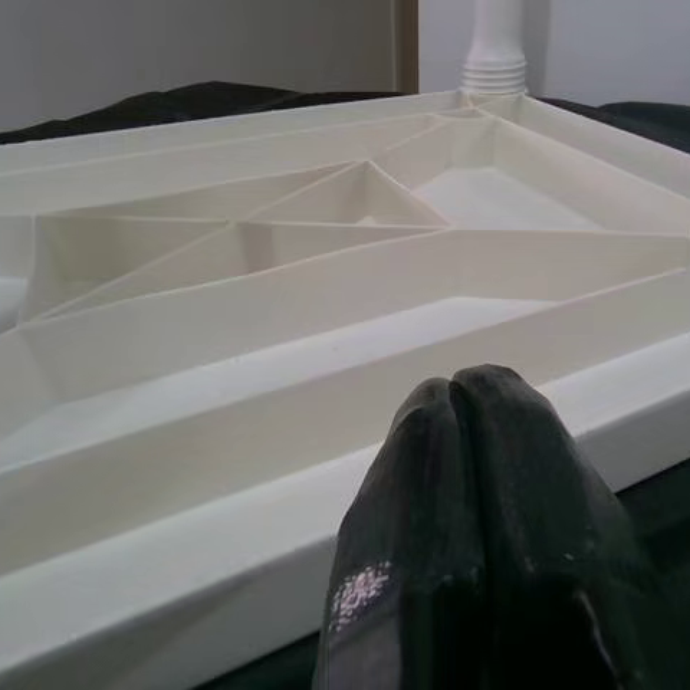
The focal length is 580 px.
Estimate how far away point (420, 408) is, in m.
0.08
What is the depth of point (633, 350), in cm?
20.3
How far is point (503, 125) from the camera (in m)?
0.36
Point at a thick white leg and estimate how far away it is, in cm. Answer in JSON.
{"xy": [498, 22], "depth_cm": 50.7}
